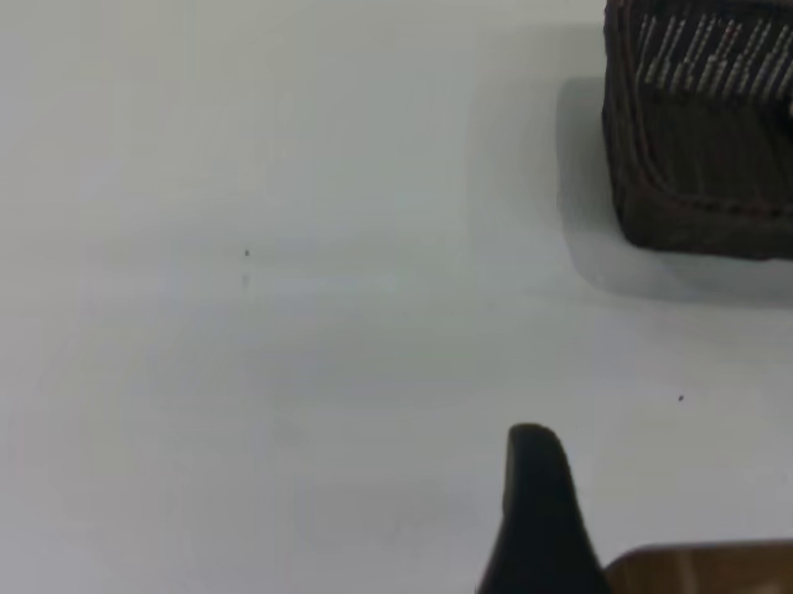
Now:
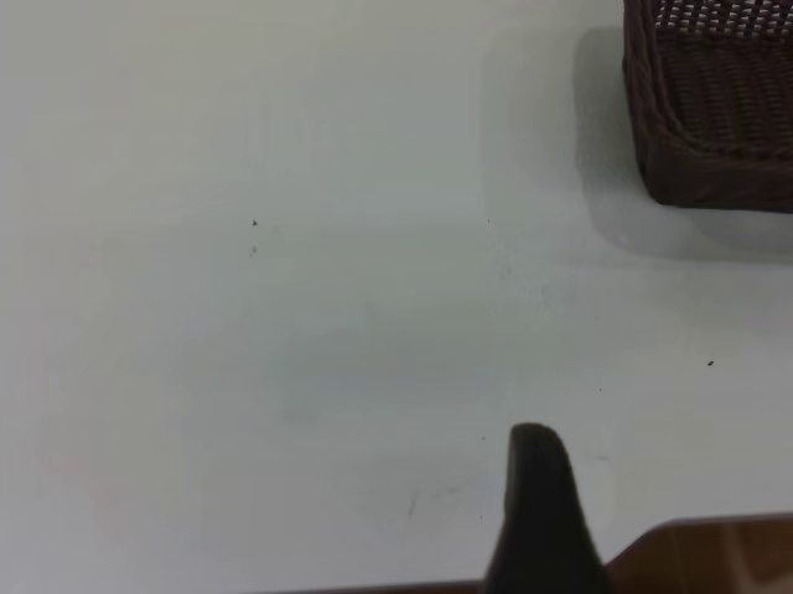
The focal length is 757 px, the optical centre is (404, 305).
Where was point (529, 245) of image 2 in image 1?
[512, 279]
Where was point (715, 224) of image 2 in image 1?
[685, 268]
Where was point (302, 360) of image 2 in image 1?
[293, 382]
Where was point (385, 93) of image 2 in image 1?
[377, 127]
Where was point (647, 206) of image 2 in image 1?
[622, 247]
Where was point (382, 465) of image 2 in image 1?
[369, 487]
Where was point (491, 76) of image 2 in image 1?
[478, 116]
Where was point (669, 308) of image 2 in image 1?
[642, 345]
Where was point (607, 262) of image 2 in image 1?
[585, 299]
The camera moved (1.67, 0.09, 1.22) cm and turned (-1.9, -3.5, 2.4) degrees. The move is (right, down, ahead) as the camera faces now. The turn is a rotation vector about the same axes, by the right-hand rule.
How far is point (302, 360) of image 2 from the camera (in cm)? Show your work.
Same point in image 1: (293, 382)
Lens distortion: small
Without the rotation = (293, 382) rotated by (1.9, 3.5, -2.4) degrees = (343, 360)
Disparity in x = 343 - 302 = 41 px
Pixels from centre = 343 - 404 = -61 px
Depth = (focal length × move right - pixels from centre × move ahead) / disparity = (757 × 1.67 - (-61) × 1.22) / 41 = (1264.19 - (-74.42)) / 41 = 1338.61 / 41 = 32.6 cm
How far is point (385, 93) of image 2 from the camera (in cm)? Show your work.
Same point in image 1: (377, 127)
Lens distortion: small
Without the rotation = (377, 127) rotated by (1.9, 3.5, -2.4) degrees = (415, 101)
Disparity in x = 415 - 385 = 30 px
Pixels from centre = 415 - 404 = 11 px
Depth = (focal length × move right - pixels from centre × move ahead) / disparity = (757 × 1.67 - 11 × 1.22) / 30 = (1264.19 - 13.42) / 30 = 1250.77 / 30 = 41.7 cm
